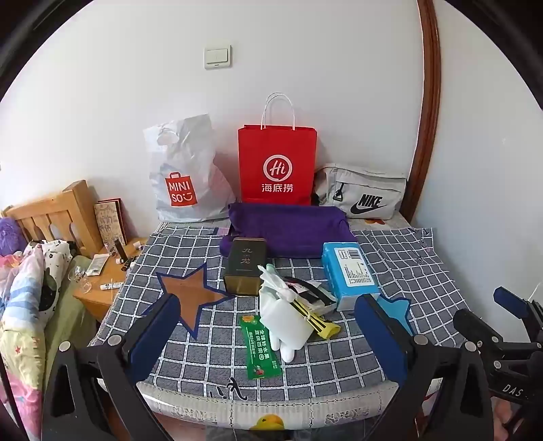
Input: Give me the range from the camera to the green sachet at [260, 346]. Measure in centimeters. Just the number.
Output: 33.0
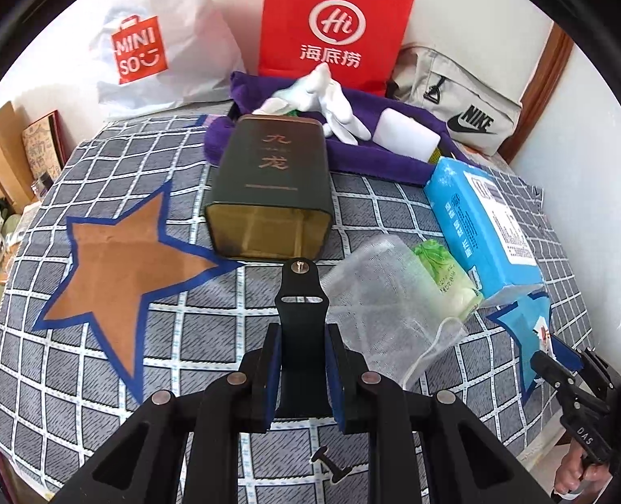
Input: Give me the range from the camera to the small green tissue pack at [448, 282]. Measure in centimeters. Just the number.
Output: 18.0
